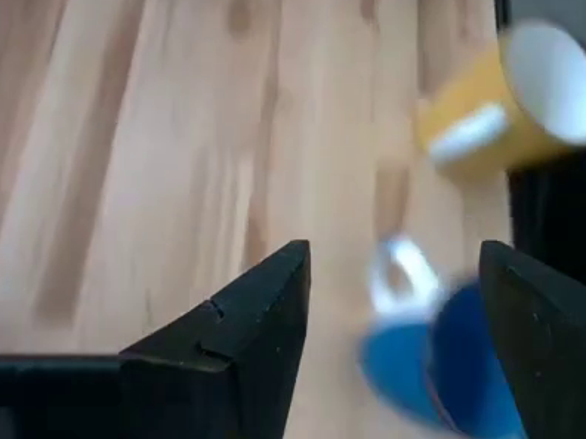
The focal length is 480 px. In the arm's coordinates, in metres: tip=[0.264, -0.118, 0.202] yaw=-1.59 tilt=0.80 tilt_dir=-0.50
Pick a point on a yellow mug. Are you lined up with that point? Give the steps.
Yellow mug: at (518, 111)
Going straight down, the gripper lands at: (226, 318)
Offset right in the picture ~ 0.143 m
Offset up in the picture ~ 0.119 m
Picture right, in the arm's axes = (cos(yaw), sin(yaw)) = (cos(-1.59), sin(-1.59)) = (-0.019, -1.000)
Picture up, in the arm's axes = (-sin(yaw), cos(yaw)) = (1.000, -0.019)
Move = offset right * picture right + offset up * picture up = 0.143 * (-0.019, -1.000) + 0.119 * (1.000, -0.019) = (0.116, -0.145) m
Target = tip + move = (0.264, -0.118) + (0.116, -0.145) = (0.380, -0.263) m
Length of the move = sqrt(0.116**2 + (-0.145)**2) = 0.186 m
Lined up (within 0.02 m)? 0.186 >= 0.02, so no
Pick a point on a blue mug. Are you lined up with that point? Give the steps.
Blue mug: at (432, 370)
Going straight down, the gripper lands at: (226, 318)
Offset right in the picture ~ 0.081 m
Offset up in the picture ~ -0.027 m
Picture right, in the arm's axes = (cos(yaw), sin(yaw)) = (cos(-1.59), sin(-1.59)) = (-0.019, -1.000)
Picture up, in the arm's axes = (-sin(yaw), cos(yaw)) = (1.000, -0.019)
Move = offset right * picture right + offset up * picture up = 0.081 * (-0.019, -1.000) + (-0.027) * (1.000, -0.019) = (-0.029, -0.080) m
Target = tip + move = (0.264, -0.118) + (-0.029, -0.080) = (0.235, -0.198) m
Length of the move = sqrt((-0.029)**2 + (-0.080)**2) = 0.085 m
Lined up (within 0.02 m)? 0.085 >= 0.02, so no
